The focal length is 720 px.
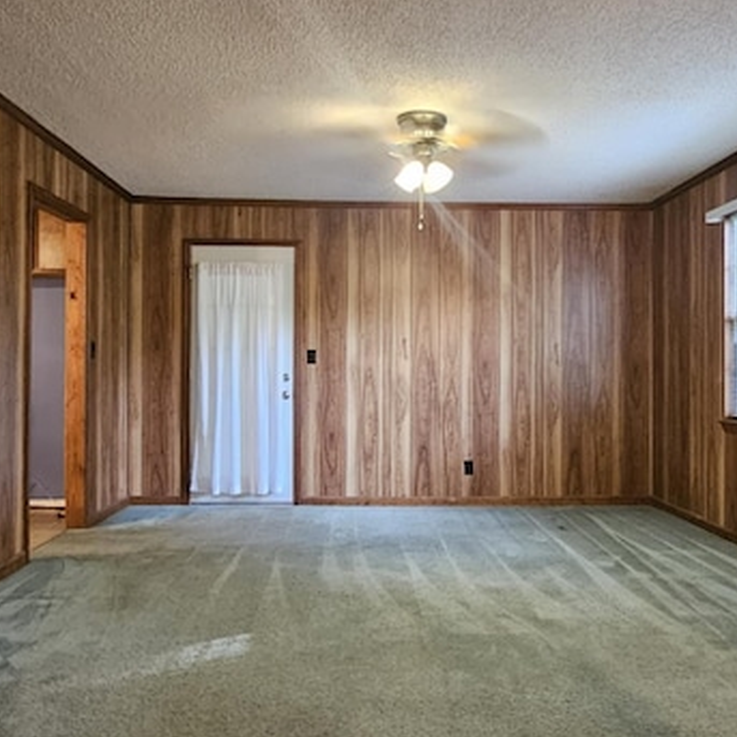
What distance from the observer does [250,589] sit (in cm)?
349

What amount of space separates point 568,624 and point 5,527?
2824mm

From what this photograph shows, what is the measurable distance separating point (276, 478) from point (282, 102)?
3.23 m

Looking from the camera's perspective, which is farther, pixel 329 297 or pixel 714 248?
pixel 329 297

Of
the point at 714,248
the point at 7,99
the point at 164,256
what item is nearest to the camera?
the point at 7,99

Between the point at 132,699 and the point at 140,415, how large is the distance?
11.9 feet

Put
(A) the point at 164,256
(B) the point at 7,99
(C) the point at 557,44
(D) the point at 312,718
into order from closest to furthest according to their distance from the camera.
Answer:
(D) the point at 312,718
(C) the point at 557,44
(B) the point at 7,99
(A) the point at 164,256

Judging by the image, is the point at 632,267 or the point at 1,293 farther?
the point at 632,267

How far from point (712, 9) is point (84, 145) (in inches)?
136

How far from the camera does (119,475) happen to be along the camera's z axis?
18.2 feet

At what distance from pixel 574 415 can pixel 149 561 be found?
11.2 ft

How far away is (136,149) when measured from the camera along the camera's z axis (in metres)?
4.37

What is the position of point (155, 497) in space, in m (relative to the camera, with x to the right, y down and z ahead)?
(-1.68, 1.01, 5.76)

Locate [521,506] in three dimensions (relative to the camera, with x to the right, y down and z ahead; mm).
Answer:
(1197, 1070, 5655)

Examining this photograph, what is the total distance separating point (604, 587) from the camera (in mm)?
3506

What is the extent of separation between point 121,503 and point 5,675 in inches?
122

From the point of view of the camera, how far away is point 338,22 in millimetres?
2639

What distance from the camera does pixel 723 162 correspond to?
4.51 meters

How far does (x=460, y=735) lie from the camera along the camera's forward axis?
2.09 metres

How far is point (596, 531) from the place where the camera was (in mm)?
4759

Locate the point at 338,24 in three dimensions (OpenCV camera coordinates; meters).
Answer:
(-0.11, -1.28, 2.66)

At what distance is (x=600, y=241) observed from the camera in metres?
5.73

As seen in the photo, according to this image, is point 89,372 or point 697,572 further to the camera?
point 89,372
